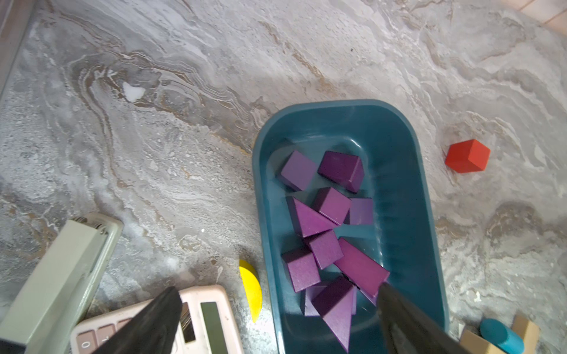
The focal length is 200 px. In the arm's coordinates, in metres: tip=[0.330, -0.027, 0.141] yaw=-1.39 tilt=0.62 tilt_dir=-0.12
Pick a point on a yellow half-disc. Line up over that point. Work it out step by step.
Yellow half-disc: pixel (249, 274)
Spot straight below the gripper: (262, 259)
Offset right in the picture ≈ -0.007 m
Offset up in the picture ≈ -0.023 m
Picture right, in the arm's axes = (cos(yaw), sin(yaw)) = (cos(-1.39), sin(-1.39)) = (0.180, -0.984)
Picture up, in the arm's axes = (-sin(yaw), cos(yaw)) = (0.984, 0.180)
Move = offset right * picture right + offset up * picture up = -0.007 * (0.180, -0.984) + (-0.023) * (0.984, 0.180) = (-0.024, 0.003) m
Target = tip + move = (0.330, -0.027) + (-0.024, 0.003) = (0.306, -0.024) m
Distance to move = sqrt((-0.024)^2 + 0.003^2) = 0.024 m
Lined up already (within 0.02 m)? 0.024 >= 0.02, so no
